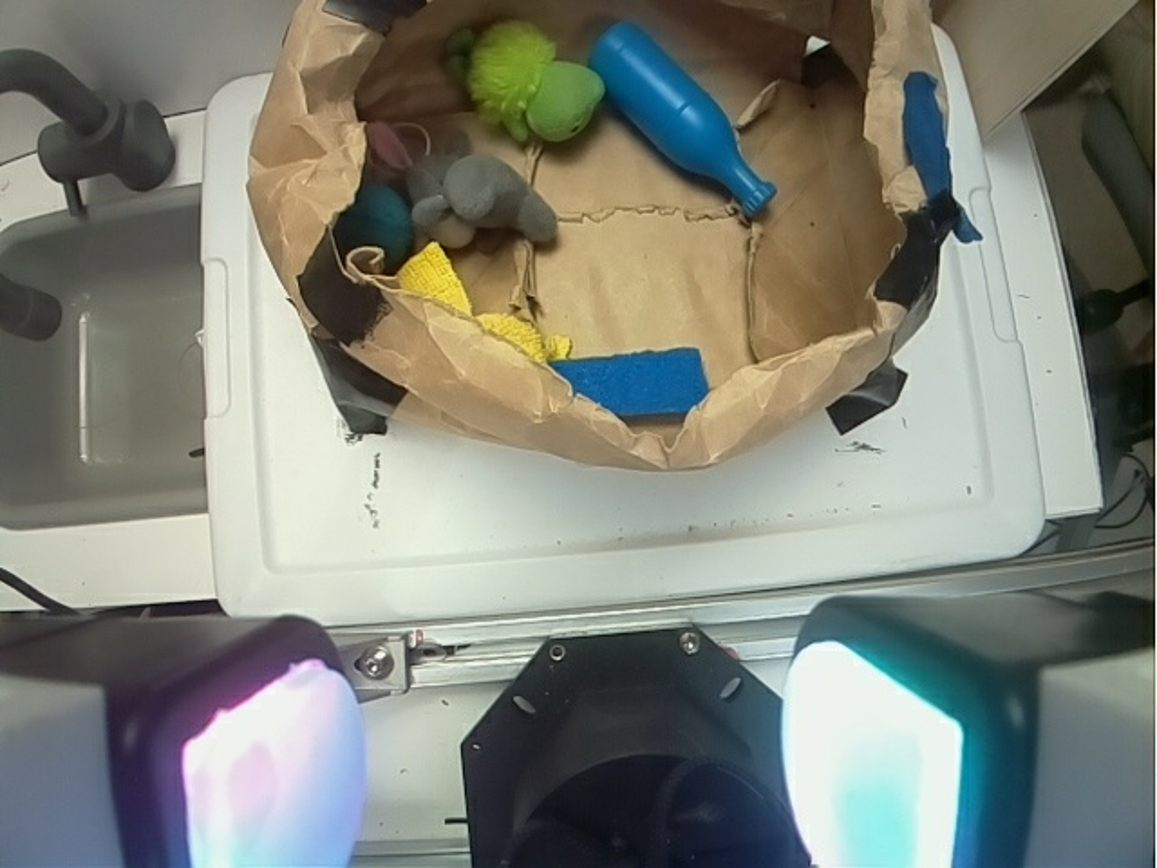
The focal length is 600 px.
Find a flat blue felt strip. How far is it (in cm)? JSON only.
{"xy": [631, 380], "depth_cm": 26.5}
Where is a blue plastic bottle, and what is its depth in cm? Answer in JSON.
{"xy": [678, 111], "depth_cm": 26.7}
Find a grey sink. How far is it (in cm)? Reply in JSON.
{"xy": [93, 380], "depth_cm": 37.7}
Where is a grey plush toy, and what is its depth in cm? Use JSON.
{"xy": [474, 190], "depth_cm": 24.0}
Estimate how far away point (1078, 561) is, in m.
0.276
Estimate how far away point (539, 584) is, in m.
0.284
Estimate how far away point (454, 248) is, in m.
0.294
